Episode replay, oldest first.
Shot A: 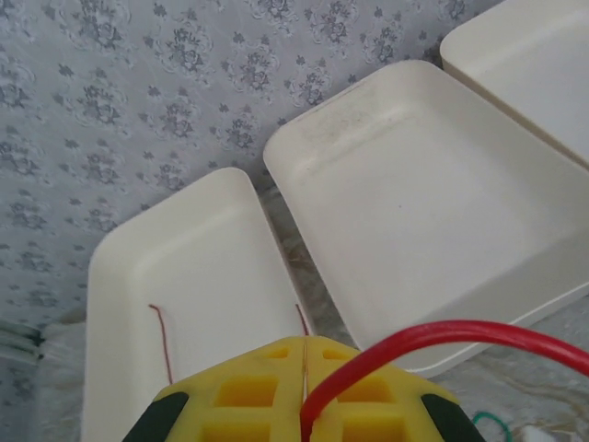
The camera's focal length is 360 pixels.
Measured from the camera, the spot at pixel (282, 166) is 51.2 centimetres away.
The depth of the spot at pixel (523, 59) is 51.0 centimetres.
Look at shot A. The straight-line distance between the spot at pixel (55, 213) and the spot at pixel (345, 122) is 41.8 centimetres.
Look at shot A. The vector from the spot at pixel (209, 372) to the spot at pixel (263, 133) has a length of 47.1 centimetres.
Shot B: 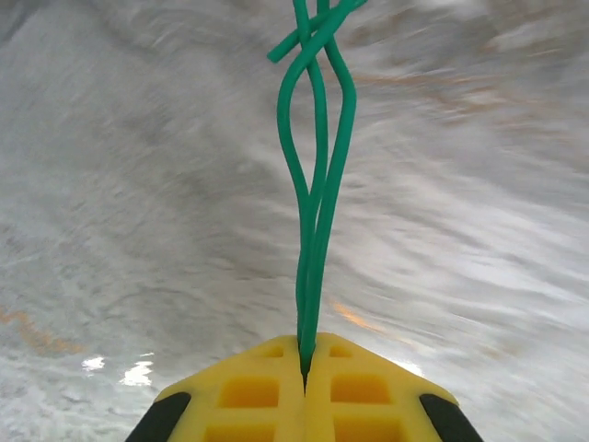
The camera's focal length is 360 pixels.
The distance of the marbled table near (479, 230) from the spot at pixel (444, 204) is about 1.7 centimetres.
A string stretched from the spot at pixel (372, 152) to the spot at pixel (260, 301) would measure 6.0 centimetres.
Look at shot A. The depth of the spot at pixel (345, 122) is 53.4 centimetres.
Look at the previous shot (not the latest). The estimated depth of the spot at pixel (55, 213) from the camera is 47.4 centimetres.
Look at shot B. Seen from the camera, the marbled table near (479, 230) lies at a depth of 12.6 centimetres.
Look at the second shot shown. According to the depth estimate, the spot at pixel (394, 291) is 12.2 centimetres from the camera.
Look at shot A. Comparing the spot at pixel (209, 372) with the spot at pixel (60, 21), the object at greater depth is the spot at pixel (60, 21).
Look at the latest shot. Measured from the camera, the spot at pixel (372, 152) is 11.7 centimetres away.
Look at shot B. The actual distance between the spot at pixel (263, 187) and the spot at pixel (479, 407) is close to 11.3 centimetres.
